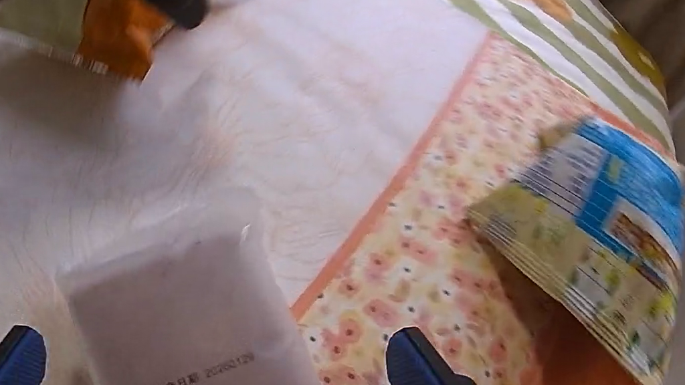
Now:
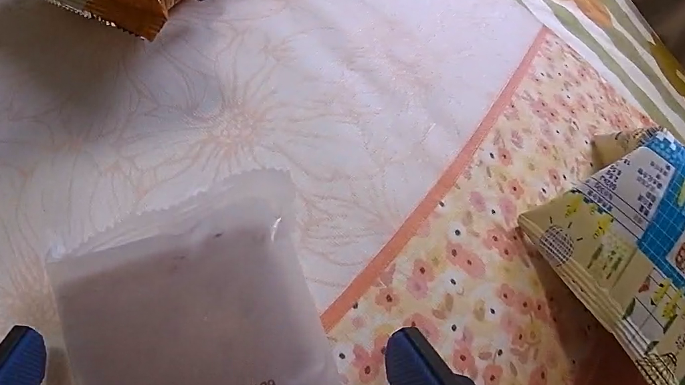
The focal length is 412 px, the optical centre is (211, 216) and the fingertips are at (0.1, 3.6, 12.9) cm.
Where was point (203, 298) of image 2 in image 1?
[190, 295]
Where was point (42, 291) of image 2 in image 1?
[52, 302]
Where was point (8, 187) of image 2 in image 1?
[14, 216]
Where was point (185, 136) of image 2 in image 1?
[166, 163]
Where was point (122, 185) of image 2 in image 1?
[115, 209]
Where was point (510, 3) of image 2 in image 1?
[455, 15]
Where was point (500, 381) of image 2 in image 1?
[460, 353]
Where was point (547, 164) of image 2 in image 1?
[492, 160]
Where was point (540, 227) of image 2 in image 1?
[484, 216]
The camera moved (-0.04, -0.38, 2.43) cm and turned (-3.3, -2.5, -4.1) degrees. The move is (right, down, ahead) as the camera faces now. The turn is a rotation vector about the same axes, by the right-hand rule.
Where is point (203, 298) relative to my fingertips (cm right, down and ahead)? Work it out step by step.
Same point in image 1: (190, 295)
Lens distortion: small
With the camera's turn undone = (190, 295) rotated by (3.3, 2.5, 4.1) degrees = (203, 270)
Disparity in y = 270 - 298 = -28 px
Pixels from centre = 270 - 216 = 54 px
Depth = (focal length * move down - pixels from centre * move ahead) / disparity = (412 * (-0.38) - 54 * 2.43) / (-28) = (-156.56 - 131.22) / (-28) = -287.78 / (-28) = 10.3 cm
Right of the camera = (x - centre x) * depth / focal length = (203 - 211) * 10.3 / 412 = -0.2 cm
Down from the camera = (y - centre y) * depth / focal length = (298 - 216) * 10.3 / 412 = 2.1 cm
From the fingertips = (right, down, depth) - fingertips = (-0.2, 2.1, 10.3) - (0.1, 3.6, 12.9) = (-0.3, -1.5, -2.6) cm
Between the fingers? no
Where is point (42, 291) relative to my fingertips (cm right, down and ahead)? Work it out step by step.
Same point in image 1: (52, 302)
Lens distortion: small
With the camera's turn undone = (52, 302) rotated by (3.3, 2.5, 4.1) degrees = (69, 266)
Disparity in x = 69 - 42 = 27 px
Pixels from centre = 69 - 211 = -142 px
Depth = (focal length * move right - pixels from centre * move ahead) / disparity = (412 * (-0.04) - (-142) * 2.43) / 27 = (-16.48 - (-345.06)) / 27 = 328.58 / 27 = 12.2 cm
Right of the camera ~ -5.3 cm
Down from the camera ~ 2.4 cm
From the fingertips = (right, down, depth) - fingertips = (-5.3, 2.4, 12.2) - (0.1, 3.6, 12.9) = (-5.4, -1.2, -0.7) cm
Between the fingers? no
